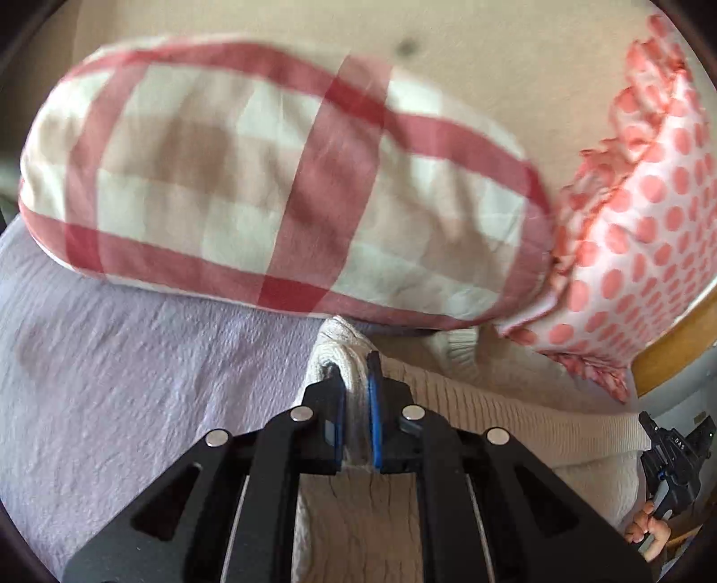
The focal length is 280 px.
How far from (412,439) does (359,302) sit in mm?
89

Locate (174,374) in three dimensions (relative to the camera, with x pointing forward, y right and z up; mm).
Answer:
(128, -104, -47)

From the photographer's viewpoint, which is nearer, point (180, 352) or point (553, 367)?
point (180, 352)

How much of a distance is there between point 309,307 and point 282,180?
0.07 meters

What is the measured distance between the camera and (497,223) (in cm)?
13.9

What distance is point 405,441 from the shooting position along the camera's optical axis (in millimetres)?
72

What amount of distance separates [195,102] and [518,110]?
26.0 centimetres

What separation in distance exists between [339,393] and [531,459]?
68mm

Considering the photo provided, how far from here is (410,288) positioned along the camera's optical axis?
0.481ft

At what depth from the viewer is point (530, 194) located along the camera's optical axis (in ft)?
0.46

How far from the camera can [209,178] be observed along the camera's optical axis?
100mm

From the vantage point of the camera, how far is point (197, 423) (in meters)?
0.12

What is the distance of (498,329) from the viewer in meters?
0.21

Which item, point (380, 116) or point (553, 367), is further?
point (553, 367)

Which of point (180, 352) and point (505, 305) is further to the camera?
point (505, 305)

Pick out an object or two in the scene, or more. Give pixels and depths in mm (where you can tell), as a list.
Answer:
- cream cable-knit sweater (502, 404)
- red-checked pillow (278, 180): 109 mm
- lilac bed cover (135, 381): 114 mm

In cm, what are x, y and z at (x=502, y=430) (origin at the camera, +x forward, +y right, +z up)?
(6.7, 4.4, -4.1)

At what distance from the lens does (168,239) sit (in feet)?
0.35
